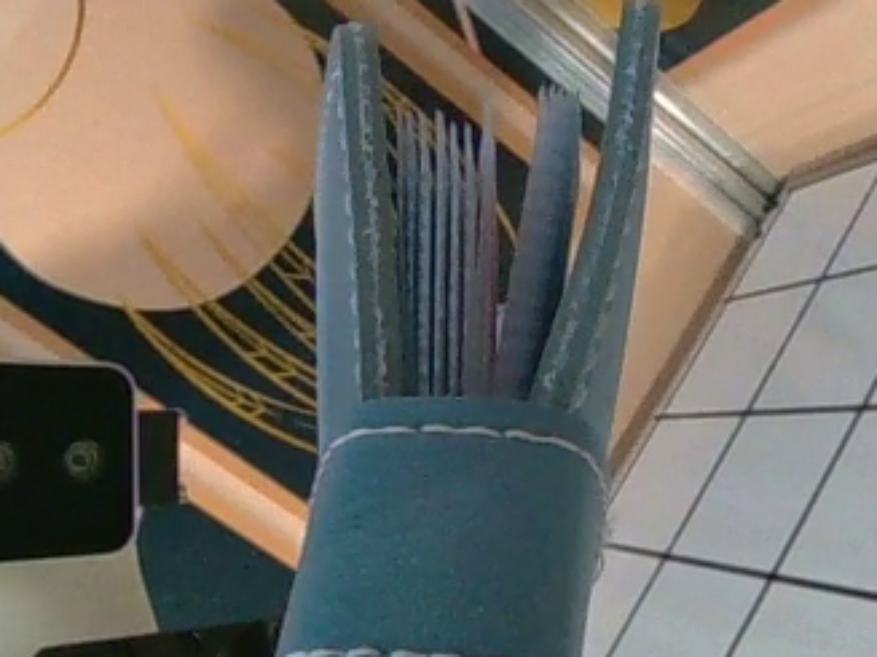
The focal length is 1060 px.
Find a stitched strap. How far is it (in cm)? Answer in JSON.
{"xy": [457, 505], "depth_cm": 7.6}
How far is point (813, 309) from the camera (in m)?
0.64
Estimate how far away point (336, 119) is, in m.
0.09
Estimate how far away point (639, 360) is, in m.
0.83
